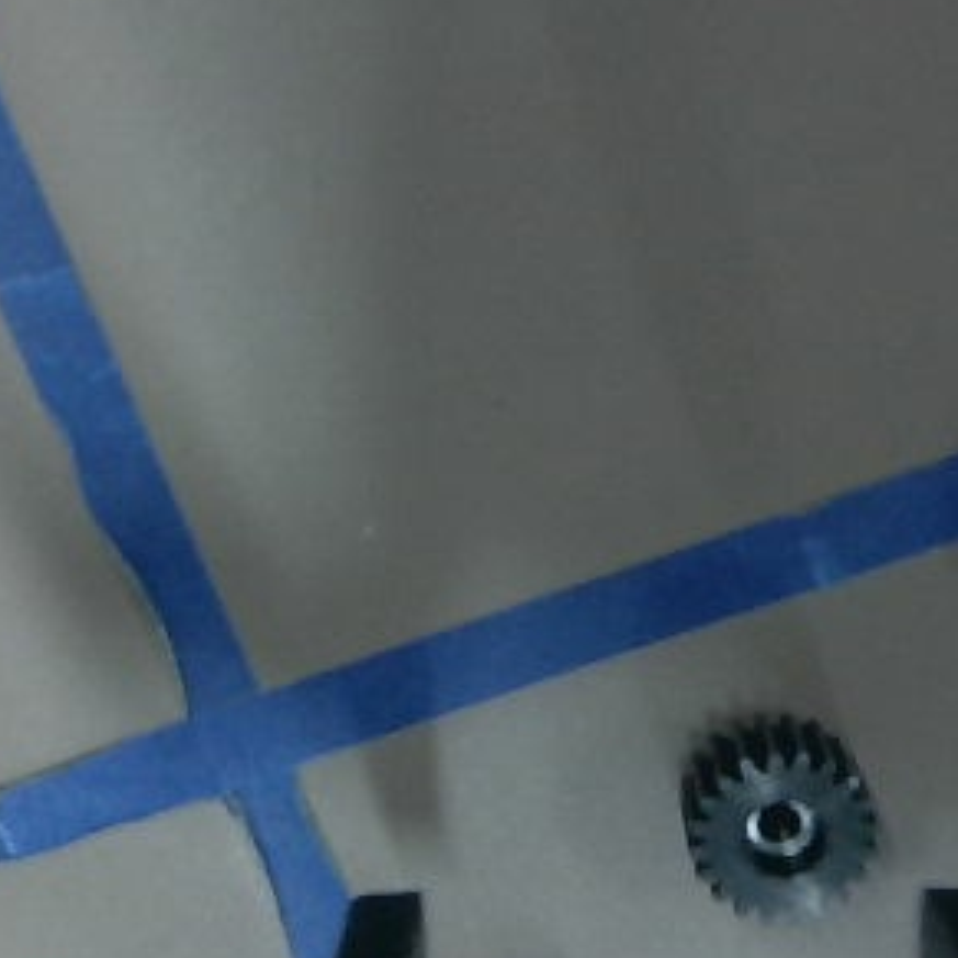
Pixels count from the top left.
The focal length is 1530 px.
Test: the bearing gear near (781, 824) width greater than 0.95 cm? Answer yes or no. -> Yes.
